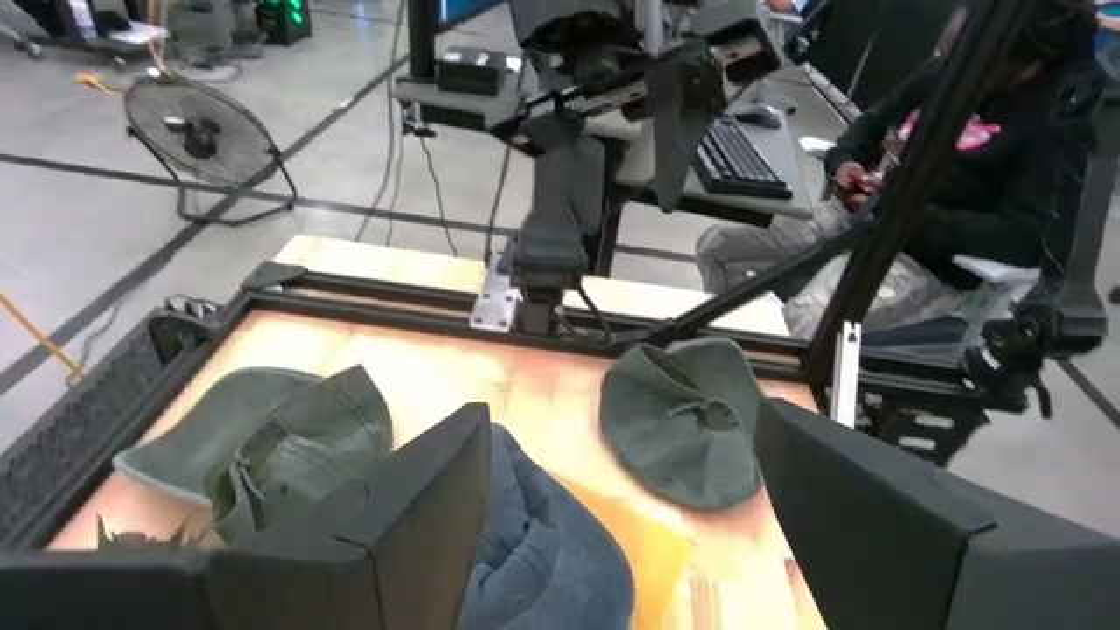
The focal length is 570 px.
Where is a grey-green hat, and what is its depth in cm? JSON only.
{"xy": [683, 394], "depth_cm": 63.3}
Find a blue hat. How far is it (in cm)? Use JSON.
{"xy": [550, 583], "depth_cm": 40.7}
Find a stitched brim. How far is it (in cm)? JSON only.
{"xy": [168, 464], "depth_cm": 50.4}
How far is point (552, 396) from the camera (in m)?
0.668
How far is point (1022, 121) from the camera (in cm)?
117.5
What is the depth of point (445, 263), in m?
0.850
